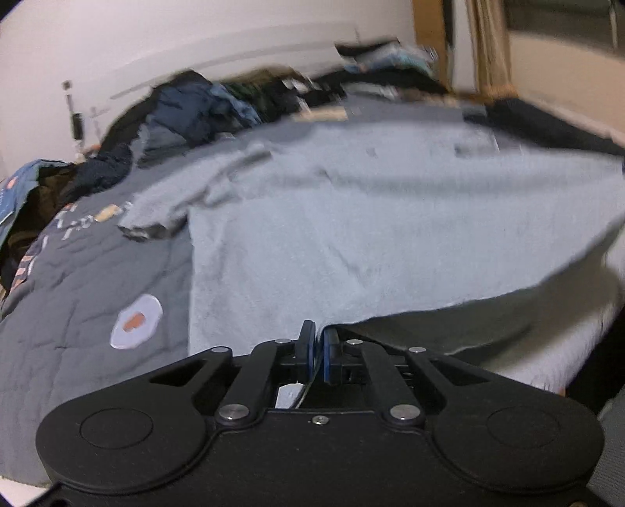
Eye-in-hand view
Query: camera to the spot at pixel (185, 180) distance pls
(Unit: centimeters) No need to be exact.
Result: 42 centimeters or so.
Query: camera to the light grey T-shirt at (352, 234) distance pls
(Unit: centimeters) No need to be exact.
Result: 32 centimeters or so.
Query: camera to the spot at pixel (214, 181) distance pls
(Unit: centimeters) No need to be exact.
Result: 42 centimeters or so.
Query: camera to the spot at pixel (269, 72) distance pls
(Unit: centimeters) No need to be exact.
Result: 140 centimeters or so.
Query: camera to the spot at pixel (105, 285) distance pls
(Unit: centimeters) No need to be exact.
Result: 30 centimeters or so.
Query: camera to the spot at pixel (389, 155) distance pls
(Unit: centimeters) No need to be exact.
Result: 49 centimeters or so.
